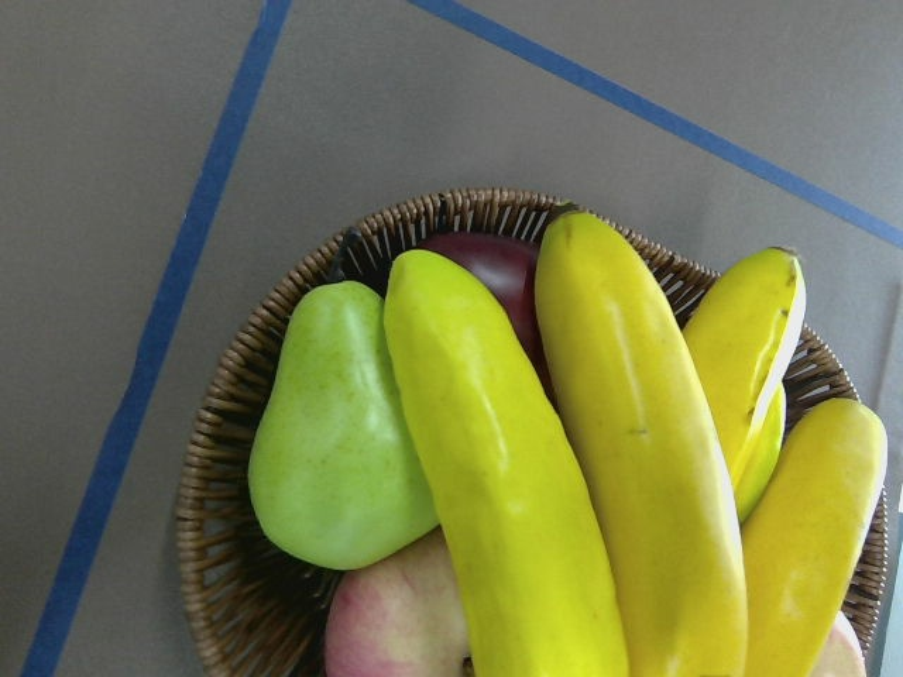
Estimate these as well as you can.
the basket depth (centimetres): 22.7
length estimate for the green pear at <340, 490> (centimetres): 8.2
